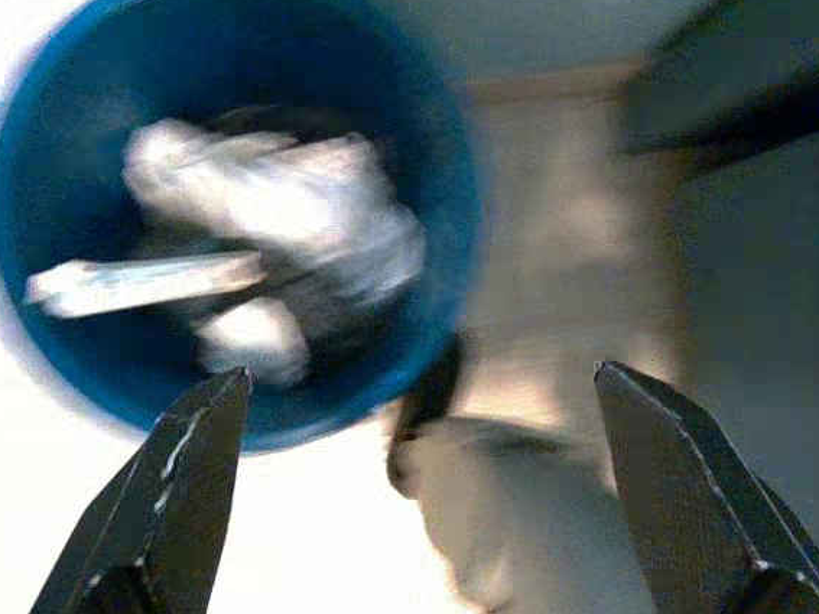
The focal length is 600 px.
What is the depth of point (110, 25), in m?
0.371
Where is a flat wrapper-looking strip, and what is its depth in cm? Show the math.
Pixel: (143, 279)
Edges: (27, 297), (259, 259)
Span in pixels = √((259 − 27)² + (297 − 259)²) = 235 px
Actual span ≈ 15.6 cm
Depth = focal length × actual span ÷ span in pixels = 600 × 15.6 ÷ 235 = 39.8 cm
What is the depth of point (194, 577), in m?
0.081
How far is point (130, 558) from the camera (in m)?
0.065
